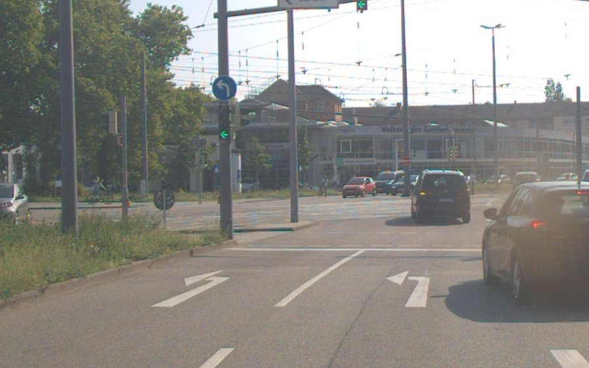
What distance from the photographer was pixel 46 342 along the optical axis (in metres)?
9.99

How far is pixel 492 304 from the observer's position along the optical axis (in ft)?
40.5

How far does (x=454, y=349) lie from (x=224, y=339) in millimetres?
2174

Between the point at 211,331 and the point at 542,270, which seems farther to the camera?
the point at 542,270

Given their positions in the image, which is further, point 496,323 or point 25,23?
point 25,23

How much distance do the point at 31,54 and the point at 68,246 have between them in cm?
6426

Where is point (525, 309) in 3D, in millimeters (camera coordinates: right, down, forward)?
(2665, 1388, 11961)

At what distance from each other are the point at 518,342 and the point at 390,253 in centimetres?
1127

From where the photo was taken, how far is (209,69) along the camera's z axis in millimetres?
25986

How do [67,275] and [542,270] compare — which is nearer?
[542,270]

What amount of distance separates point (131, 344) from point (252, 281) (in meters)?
5.81

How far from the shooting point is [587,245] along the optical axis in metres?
11.3

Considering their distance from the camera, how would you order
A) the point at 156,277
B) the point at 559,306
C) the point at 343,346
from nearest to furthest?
the point at 343,346, the point at 559,306, the point at 156,277

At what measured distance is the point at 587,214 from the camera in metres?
11.3

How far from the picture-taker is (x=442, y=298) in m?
13.2

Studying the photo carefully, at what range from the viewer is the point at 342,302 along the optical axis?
12.6m

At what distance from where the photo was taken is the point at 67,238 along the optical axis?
17914mm

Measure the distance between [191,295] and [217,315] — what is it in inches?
80.3

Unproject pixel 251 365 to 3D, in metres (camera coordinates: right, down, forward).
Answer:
(-0.34, 1.39, 8.58)

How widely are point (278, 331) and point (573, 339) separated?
2821mm

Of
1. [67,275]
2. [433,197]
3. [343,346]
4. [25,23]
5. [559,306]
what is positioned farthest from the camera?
[25,23]

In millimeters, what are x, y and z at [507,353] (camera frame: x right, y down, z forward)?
(1864, 1417, 9071)

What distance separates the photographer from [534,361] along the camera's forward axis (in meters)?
8.54
